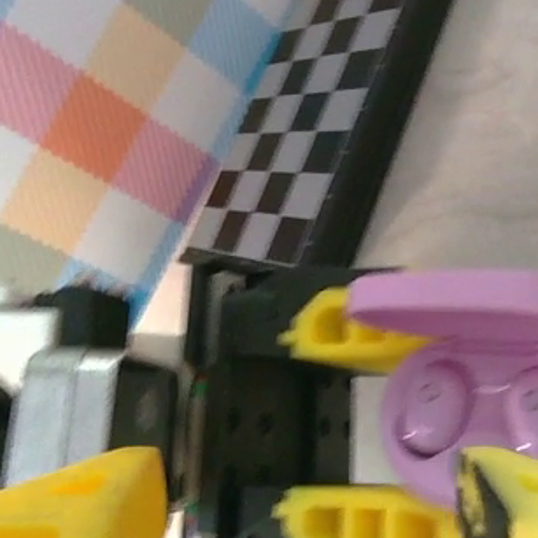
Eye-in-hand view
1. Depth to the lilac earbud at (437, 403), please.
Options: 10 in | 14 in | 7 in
7 in
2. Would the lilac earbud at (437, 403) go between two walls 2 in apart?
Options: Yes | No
Yes
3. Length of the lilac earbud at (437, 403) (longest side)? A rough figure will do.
1 in.
